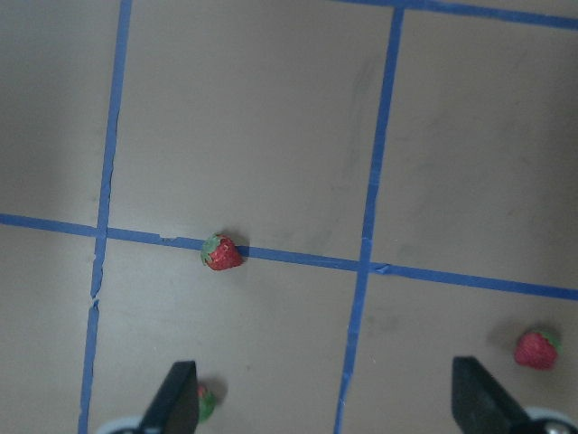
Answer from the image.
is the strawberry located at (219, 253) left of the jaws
Yes

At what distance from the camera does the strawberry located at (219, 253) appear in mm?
Its depth is about 358 mm.

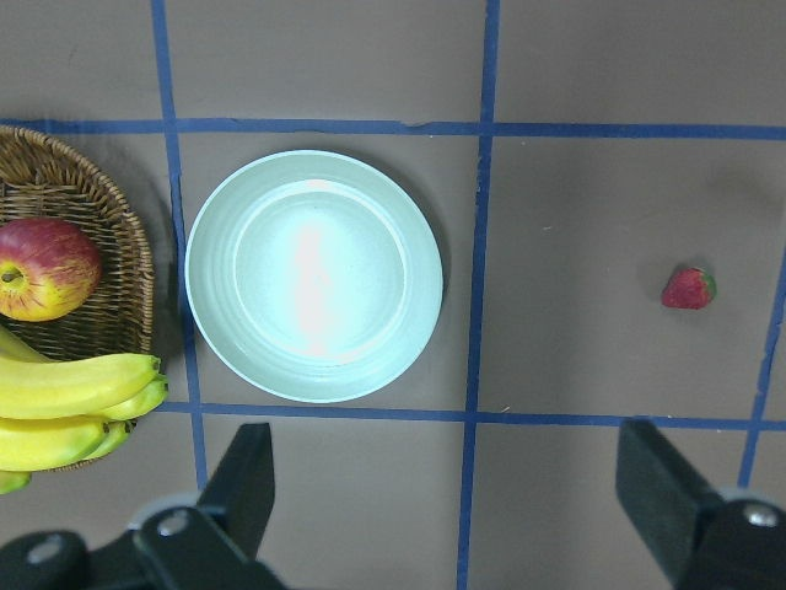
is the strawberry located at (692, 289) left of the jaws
No

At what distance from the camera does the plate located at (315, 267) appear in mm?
Its depth is about 454 mm.

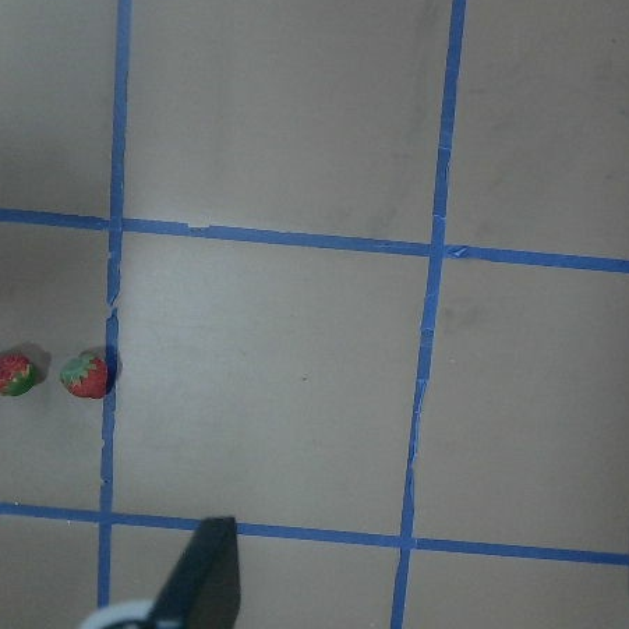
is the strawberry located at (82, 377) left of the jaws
Yes

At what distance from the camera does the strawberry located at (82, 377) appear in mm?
Its depth is about 478 mm.

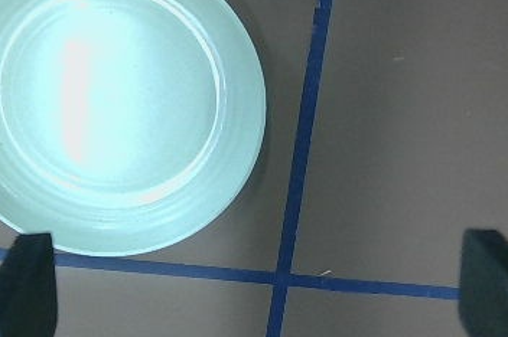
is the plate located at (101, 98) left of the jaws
Yes

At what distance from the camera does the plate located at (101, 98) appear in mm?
Its depth is about 423 mm.

